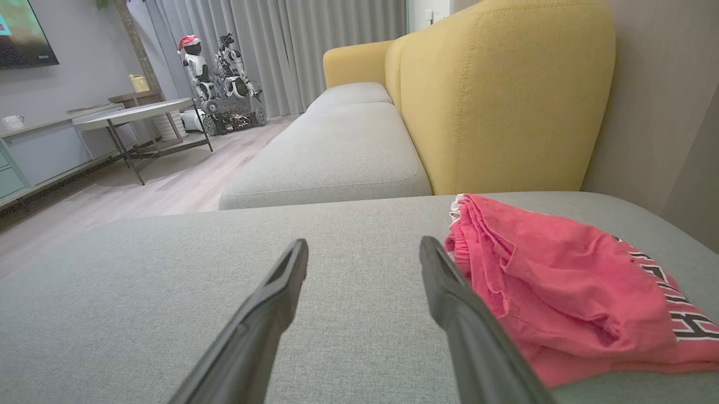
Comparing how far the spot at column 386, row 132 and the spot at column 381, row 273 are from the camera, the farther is the spot at column 386, row 132.
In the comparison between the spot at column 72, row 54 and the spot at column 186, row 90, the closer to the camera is the spot at column 72, row 54.
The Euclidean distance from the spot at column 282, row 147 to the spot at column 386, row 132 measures 0.4m.
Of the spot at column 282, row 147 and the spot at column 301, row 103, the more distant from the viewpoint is the spot at column 301, row 103.
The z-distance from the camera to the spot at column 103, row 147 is 2.2m.
